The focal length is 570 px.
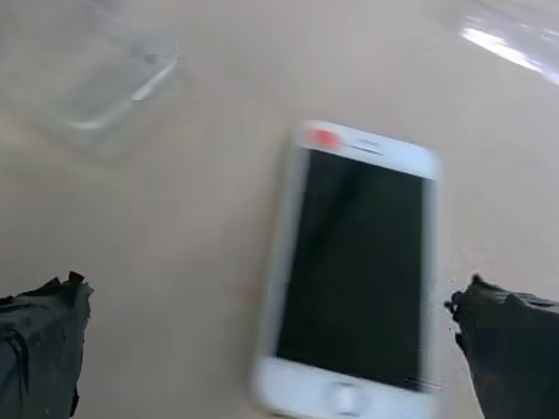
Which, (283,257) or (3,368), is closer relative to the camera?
(3,368)

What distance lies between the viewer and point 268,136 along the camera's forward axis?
22.0 centimetres

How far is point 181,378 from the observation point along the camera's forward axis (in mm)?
157

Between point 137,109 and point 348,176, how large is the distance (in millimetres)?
83

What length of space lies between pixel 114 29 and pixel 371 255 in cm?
14.0

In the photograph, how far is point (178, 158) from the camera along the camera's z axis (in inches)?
8.05

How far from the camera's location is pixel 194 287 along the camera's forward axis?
17.6 centimetres

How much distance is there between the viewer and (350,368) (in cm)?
16.8

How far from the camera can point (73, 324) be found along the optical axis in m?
0.089

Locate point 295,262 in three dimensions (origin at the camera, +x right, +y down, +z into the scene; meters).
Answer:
(0.005, 0.018, 0.187)

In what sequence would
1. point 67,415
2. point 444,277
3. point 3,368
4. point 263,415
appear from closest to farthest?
point 3,368 → point 67,415 → point 263,415 → point 444,277

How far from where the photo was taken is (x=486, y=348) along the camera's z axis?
0.095 metres

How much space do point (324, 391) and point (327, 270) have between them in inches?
1.62

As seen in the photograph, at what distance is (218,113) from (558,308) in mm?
161

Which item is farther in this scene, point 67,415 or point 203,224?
point 203,224

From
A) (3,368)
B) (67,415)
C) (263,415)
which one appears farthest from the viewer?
(263,415)

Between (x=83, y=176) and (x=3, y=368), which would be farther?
(x=83, y=176)

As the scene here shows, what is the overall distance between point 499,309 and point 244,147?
0.137m

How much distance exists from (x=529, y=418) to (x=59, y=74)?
0.648 feet

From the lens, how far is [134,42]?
232 millimetres

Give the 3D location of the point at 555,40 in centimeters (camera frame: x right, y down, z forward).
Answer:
(13.4, -8.2, 29.9)

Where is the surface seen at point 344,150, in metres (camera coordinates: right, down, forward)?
(0.024, -0.022, 0.220)

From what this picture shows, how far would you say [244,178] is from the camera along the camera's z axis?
20.5cm
